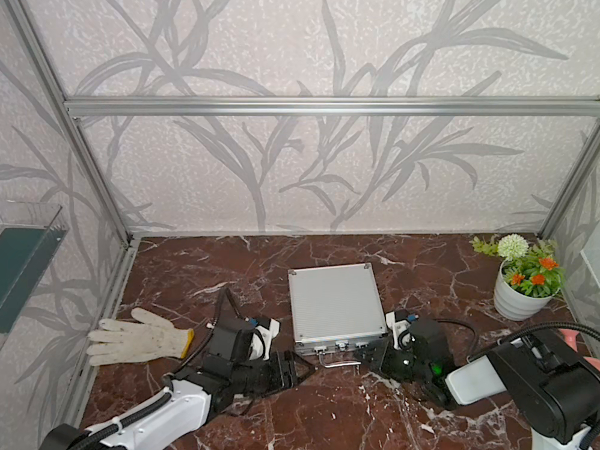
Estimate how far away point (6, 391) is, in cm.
82.0
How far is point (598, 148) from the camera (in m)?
1.025
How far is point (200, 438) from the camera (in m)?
0.878
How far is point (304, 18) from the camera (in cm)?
84.8
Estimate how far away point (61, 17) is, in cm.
83.5
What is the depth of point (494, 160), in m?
1.105
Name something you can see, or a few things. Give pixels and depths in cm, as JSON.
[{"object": "potted artificial flower plant", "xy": [530, 276], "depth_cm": 93.8}]
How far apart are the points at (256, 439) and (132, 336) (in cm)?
39.0
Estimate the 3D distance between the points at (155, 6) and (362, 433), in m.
0.911
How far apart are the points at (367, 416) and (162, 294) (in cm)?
58.7
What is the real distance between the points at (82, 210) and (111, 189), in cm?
9.6
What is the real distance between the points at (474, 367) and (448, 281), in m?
0.484
